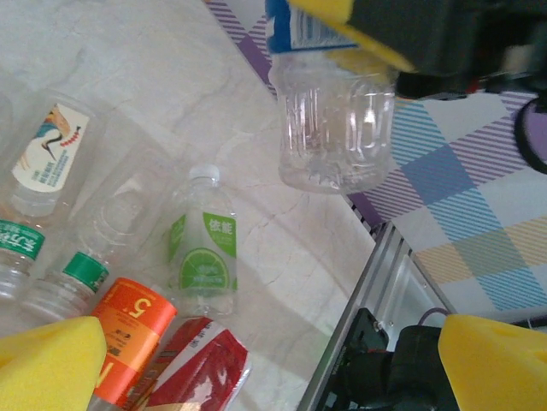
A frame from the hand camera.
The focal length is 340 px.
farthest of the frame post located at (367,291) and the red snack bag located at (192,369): frame post
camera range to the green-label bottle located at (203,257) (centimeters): 30.5
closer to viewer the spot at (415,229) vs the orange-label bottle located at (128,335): orange-label bottle located at (128,335)
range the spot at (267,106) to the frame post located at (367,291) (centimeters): 33.5
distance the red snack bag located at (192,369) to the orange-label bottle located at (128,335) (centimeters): 5.6
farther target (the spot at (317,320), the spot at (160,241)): spot at (317,320)
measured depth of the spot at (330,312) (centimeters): 46.4
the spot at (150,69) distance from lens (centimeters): 41.3
